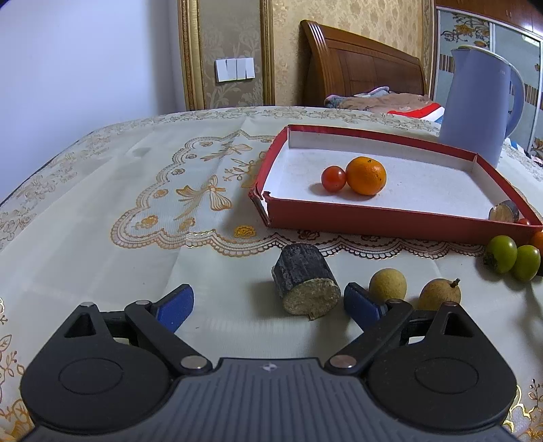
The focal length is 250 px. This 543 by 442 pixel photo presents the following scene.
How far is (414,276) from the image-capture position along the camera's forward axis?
16.9 cm

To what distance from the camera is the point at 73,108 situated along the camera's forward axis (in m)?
0.60

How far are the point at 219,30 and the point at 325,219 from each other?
36.34 inches

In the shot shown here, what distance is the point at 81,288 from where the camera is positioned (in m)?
0.16

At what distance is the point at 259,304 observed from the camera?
156mm

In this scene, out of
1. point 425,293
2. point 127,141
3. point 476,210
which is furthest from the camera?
point 127,141

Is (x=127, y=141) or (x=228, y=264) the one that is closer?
(x=228, y=264)

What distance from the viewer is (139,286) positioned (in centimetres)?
16.5

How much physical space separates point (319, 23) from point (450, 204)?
1.33m

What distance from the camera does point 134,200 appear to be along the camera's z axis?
0.26 metres

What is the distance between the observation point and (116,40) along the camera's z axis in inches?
22.72

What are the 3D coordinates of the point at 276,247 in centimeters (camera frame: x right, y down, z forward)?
(0.6, 1.7, 19.8)

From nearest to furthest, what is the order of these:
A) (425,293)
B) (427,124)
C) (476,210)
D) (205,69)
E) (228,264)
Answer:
(425,293) → (228,264) → (476,210) → (427,124) → (205,69)

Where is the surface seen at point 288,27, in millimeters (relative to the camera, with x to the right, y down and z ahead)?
(95, -946, 937)

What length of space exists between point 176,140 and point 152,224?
0.827ft

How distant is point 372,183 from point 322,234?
3.26 inches

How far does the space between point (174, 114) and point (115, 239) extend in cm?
52.0

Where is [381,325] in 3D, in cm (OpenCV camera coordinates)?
(3.9, 3.4, 7.7)

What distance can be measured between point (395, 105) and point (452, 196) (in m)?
1.18

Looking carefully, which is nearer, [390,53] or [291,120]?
[291,120]

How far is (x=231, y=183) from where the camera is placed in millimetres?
274

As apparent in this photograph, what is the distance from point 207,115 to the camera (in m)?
0.55

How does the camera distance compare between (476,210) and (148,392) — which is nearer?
(148,392)
